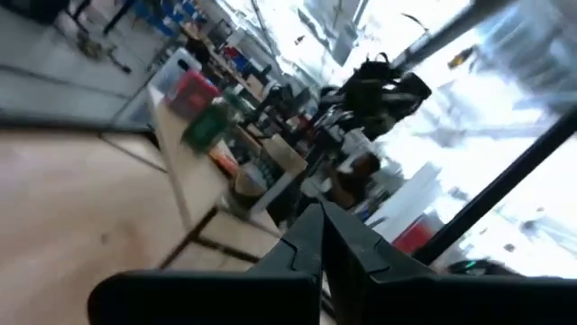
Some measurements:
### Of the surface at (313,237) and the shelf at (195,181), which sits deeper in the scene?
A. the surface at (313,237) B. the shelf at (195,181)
B

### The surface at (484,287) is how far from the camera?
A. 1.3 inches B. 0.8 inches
A

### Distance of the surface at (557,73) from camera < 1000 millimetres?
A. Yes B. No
B

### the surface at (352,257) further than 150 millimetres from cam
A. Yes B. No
B

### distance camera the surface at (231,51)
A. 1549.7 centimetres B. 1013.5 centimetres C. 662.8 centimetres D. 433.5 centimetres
D

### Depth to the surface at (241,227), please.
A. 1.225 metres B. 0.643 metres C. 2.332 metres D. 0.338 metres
D

